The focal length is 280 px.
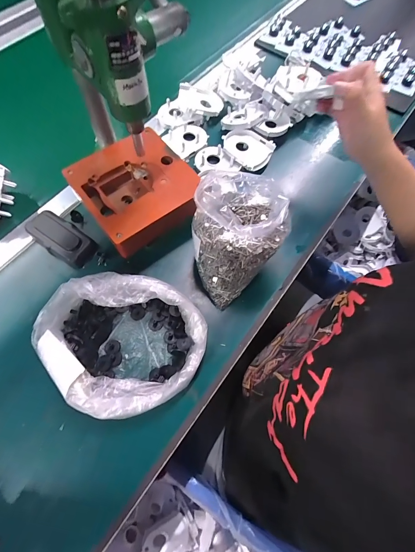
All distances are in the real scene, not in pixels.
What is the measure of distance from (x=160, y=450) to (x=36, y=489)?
0.137 metres

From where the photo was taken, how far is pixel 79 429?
34.3 centimetres

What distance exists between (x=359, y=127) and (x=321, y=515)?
0.386 metres

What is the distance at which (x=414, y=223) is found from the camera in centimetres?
39.6

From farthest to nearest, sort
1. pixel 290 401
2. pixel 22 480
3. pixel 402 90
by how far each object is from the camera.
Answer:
pixel 402 90 > pixel 22 480 > pixel 290 401

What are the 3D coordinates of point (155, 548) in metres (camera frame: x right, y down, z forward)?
(-0.096, 0.504, 0.523)

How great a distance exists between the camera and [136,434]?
346 millimetres

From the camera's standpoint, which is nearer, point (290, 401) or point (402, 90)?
point (290, 401)

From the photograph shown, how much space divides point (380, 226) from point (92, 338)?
0.773 meters

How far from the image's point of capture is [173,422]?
1.152 feet

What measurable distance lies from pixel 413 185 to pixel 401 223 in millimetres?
52

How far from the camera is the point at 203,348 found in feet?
1.174

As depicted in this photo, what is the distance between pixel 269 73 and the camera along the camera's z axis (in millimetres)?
621

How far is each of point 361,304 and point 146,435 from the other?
0.287m

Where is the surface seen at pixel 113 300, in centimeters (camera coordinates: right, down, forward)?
(-12.0, 3.2, 36.1)

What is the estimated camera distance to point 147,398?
1.087 feet

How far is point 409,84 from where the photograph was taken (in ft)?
1.819

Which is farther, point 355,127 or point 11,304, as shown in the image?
point 11,304

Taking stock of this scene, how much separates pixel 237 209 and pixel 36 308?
31.1cm

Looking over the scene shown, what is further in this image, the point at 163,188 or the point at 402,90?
the point at 402,90

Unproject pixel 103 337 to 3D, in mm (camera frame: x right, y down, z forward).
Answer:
(-141, 84, 383)

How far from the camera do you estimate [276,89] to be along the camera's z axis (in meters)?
0.505

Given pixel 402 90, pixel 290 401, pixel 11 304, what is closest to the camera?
pixel 290 401
